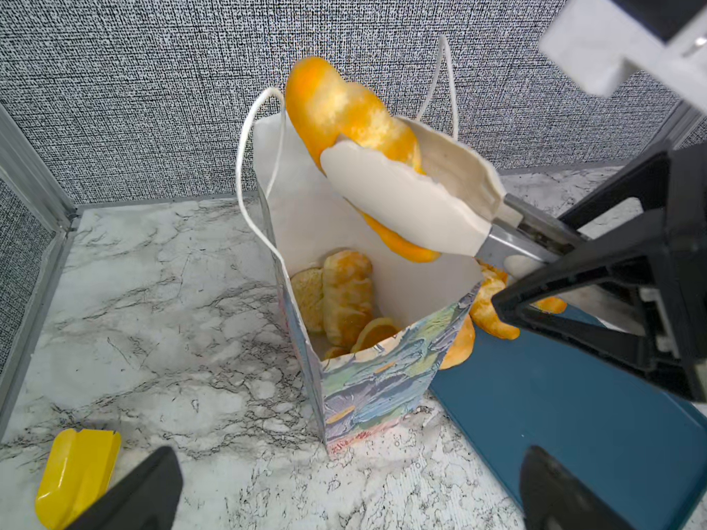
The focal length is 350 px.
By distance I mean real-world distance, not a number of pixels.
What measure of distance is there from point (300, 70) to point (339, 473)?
375 mm

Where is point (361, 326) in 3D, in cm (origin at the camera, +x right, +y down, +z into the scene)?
(1.0, 7.1, 42.2)

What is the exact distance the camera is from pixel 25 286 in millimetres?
529

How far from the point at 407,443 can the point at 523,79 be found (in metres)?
0.590

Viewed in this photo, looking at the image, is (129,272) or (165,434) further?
(129,272)

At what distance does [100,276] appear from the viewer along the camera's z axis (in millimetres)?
507

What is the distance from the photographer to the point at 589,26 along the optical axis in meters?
0.111

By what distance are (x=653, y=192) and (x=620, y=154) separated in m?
0.790

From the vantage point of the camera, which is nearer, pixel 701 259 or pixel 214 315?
pixel 701 259

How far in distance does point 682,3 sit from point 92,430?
52.3 cm

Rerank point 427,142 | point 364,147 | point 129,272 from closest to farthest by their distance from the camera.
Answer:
point 364,147 < point 427,142 < point 129,272

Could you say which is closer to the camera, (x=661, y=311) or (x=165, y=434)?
(x=661, y=311)

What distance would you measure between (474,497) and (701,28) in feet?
1.365

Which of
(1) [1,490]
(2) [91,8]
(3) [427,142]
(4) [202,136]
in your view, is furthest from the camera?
(4) [202,136]

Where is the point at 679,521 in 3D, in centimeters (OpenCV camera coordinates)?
(35.0, 25.8, 37.6)

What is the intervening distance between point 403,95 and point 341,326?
0.395 metres

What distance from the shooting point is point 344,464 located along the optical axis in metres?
0.393

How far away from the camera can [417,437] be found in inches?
16.31

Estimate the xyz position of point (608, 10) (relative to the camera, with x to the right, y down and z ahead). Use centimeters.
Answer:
(7.7, -7.2, 10.7)

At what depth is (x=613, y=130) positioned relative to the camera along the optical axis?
732 mm

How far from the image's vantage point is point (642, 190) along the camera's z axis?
0.166m

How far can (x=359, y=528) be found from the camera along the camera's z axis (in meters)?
0.360

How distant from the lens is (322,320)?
1.439 ft
